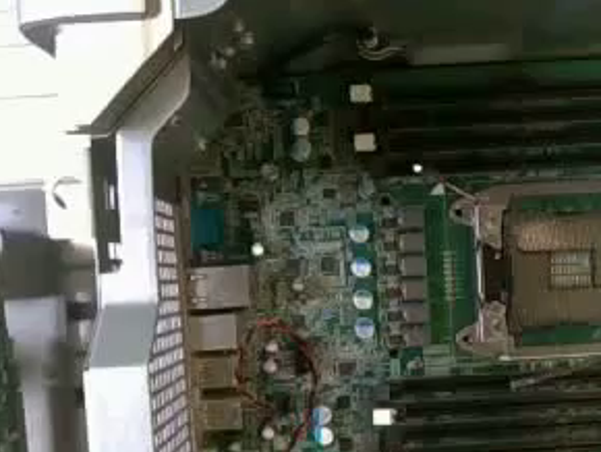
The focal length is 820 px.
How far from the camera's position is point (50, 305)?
0.38 meters

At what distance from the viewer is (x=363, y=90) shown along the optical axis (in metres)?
0.35

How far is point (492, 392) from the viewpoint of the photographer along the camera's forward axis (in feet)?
1.15

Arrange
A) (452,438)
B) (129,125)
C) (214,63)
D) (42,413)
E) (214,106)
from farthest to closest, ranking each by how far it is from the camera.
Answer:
(42,413)
(452,438)
(214,106)
(214,63)
(129,125)

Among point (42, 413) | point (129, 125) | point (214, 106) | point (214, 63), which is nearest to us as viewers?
point (129, 125)

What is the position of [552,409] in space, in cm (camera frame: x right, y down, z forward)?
(11.1, 8.1, 34.8)

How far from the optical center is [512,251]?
0.35 metres

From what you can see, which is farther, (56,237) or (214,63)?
(56,237)

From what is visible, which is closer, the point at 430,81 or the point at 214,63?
the point at 214,63

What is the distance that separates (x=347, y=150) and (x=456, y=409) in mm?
123

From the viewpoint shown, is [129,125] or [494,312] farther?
[494,312]

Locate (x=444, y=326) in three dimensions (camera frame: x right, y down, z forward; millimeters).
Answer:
(64, 44, 354)

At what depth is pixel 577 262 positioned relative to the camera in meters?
0.35

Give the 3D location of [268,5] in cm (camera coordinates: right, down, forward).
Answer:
(-0.9, -6.6, 25.5)

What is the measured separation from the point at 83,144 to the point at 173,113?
0.03 m

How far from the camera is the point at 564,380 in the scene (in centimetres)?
34.9

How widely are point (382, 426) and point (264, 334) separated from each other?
0.212ft

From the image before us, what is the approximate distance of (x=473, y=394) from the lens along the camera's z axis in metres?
0.35

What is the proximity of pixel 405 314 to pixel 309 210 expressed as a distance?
0.06 meters

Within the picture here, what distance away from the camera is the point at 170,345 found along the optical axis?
0.26m

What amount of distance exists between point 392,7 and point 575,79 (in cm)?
12.2

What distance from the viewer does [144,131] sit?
0.749 feet

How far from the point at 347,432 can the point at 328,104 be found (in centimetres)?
14.4
